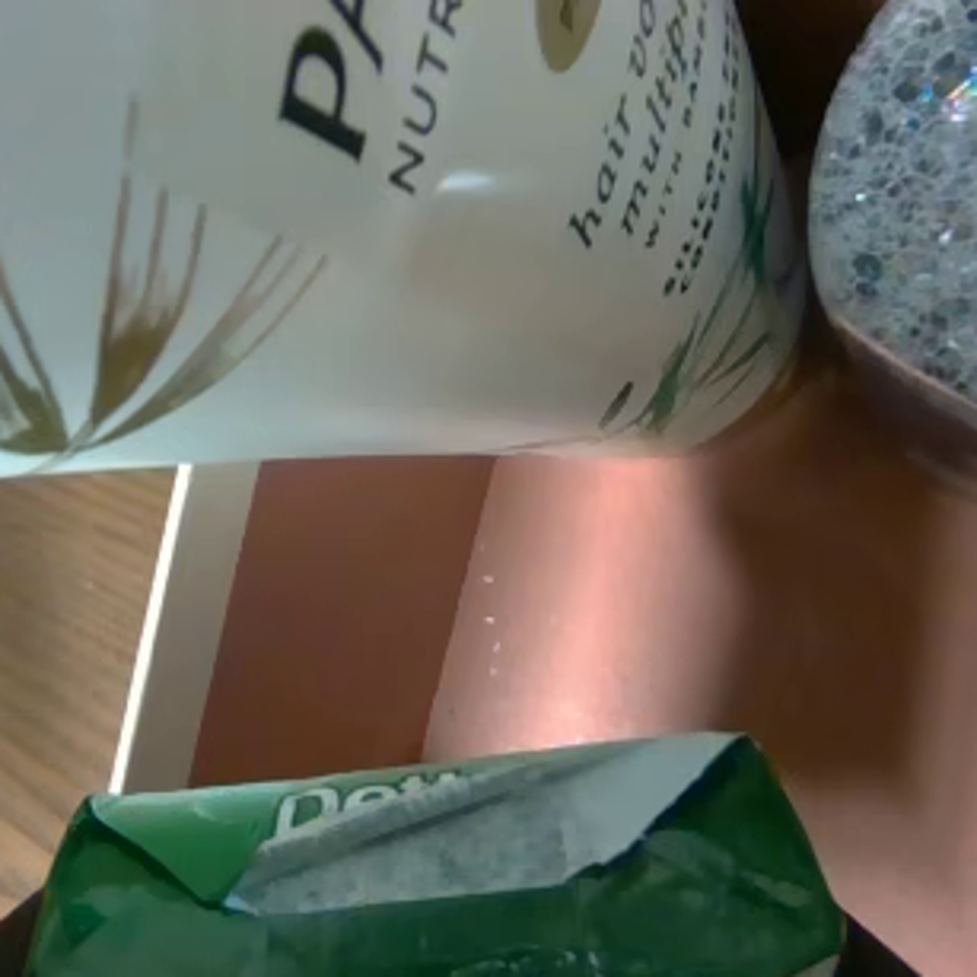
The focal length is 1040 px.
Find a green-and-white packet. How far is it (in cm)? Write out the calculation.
Pixel: (434, 924)
Opposite edges: (33, 940), (844, 940)
Size in the image = 844 - 33 = 811 px
Real size ≈ 5.5 cm
Depth = focal length * real size / size in the image = 1040 * 5.5 / 811 = 7.1 cm
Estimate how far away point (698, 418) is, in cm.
12.6
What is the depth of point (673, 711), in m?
0.180
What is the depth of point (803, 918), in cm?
7.0
